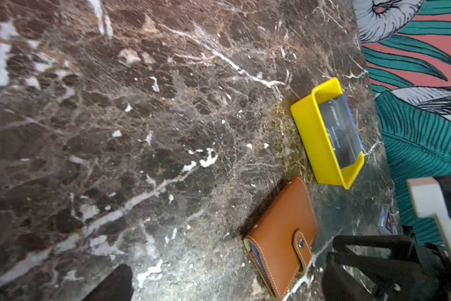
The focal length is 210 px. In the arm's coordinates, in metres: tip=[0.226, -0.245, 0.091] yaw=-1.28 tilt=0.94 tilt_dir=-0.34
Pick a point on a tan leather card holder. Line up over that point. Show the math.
Tan leather card holder: pixel (278, 243)
Spot straight below the gripper: (153, 251)
Offset right in the image ~ 0.119 m
Offset up in the image ~ -0.003 m
Image right, in the arm's axes = (cos(yaw), sin(yaw)) = (cos(-1.28), sin(-1.28)) = (0.287, -0.958)
Image up, in the arm's axes = (-sin(yaw), cos(yaw)) = (0.958, 0.287)
Move = offset right * image right + offset up * image up = 0.119 * (0.287, -0.958) + (-0.003) * (0.958, 0.287) = (0.031, -0.115) m
Goal = tip + move = (0.226, -0.245) + (0.031, -0.115) = (0.257, -0.360) m
Distance to move = sqrt(0.031**2 + (-0.115)**2) = 0.119 m
Lined up before moving (within 0.02 m)? 0.119 >= 0.02, so no
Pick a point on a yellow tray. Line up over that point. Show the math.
Yellow tray: pixel (329, 174)
Spot straight below the gripper: (153, 251)
Offset right in the image ~ 0.222 m
Offset up in the image ~ 0.070 m
Image right, in the arm's axes = (cos(yaw), sin(yaw)) = (cos(-1.28), sin(-1.28)) = (0.287, -0.958)
Image up, in the arm's axes = (-sin(yaw), cos(yaw)) = (0.958, 0.287)
Move = offset right * image right + offset up * image up = 0.222 * (0.287, -0.958) + 0.070 * (0.958, 0.287) = (0.131, -0.193) m
Goal = tip + move = (0.226, -0.245) + (0.131, -0.193) = (0.357, -0.438) m
Distance to move = sqrt(0.131**2 + (-0.193)**2) = 0.233 m
Lined up before moving (within 0.02 m)? 0.233 >= 0.02, so no
